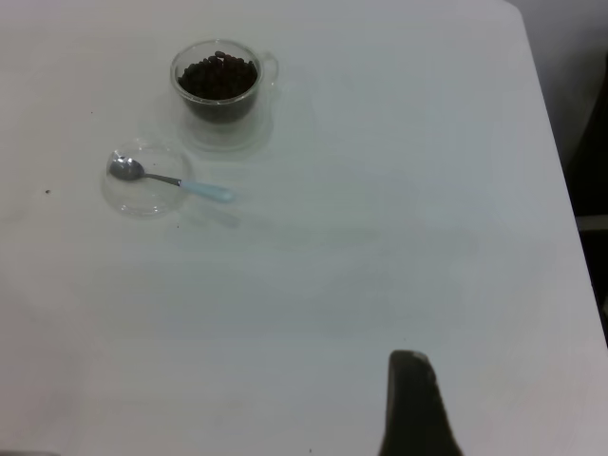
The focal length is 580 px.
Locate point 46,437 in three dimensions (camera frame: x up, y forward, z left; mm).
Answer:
(-154, 440, 191)

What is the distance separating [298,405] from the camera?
45.8 cm

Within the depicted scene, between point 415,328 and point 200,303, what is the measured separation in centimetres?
18.6

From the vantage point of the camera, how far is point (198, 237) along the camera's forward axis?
1.758 feet

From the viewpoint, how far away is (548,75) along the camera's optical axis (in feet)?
2.956

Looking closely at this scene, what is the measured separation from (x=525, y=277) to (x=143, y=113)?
0.414 m

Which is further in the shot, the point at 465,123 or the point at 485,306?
the point at 465,123

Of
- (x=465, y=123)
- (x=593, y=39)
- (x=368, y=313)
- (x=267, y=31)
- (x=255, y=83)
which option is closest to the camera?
(x=368, y=313)

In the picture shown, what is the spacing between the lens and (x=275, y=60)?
66.3 centimetres

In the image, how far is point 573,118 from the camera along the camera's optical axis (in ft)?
3.215

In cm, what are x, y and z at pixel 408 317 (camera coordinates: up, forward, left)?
(-7.3, 50.0, -9.5)

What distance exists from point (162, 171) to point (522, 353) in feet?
1.216

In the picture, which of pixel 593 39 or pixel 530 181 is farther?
pixel 593 39

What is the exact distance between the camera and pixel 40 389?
459 millimetres

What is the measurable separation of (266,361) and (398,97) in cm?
33.2

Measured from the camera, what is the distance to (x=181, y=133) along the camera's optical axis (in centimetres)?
60.2

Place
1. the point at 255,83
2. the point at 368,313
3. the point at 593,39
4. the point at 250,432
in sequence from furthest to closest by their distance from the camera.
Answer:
the point at 593,39
the point at 255,83
the point at 368,313
the point at 250,432

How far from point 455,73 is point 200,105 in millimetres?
303

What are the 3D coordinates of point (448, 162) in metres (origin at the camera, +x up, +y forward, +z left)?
(0.072, 0.591, -0.153)

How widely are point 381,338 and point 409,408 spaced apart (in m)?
0.398

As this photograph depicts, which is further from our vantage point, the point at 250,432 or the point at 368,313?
the point at 368,313

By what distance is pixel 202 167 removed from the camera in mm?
579

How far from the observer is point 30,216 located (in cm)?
54.2
